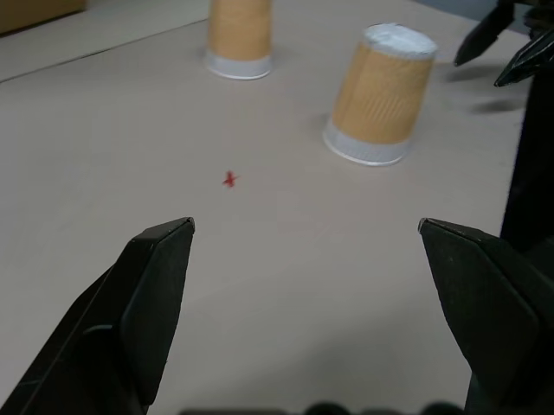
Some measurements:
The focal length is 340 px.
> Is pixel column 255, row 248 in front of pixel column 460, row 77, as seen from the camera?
yep
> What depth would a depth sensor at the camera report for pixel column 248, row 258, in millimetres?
179
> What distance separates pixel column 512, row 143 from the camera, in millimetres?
293
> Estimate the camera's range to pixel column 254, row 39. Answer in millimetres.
314
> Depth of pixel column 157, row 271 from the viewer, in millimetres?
73
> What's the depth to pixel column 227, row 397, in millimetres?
128
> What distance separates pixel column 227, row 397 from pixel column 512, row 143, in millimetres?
305
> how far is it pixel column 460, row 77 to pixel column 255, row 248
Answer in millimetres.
337
